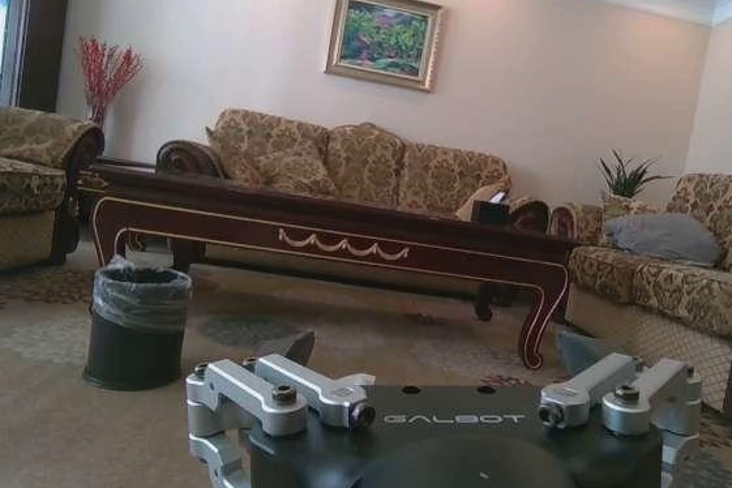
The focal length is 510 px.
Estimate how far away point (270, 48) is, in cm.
369.3
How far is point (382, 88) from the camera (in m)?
3.817
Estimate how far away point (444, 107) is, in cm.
388.0
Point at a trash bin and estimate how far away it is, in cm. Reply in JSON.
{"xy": [140, 304], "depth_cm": 120.8}
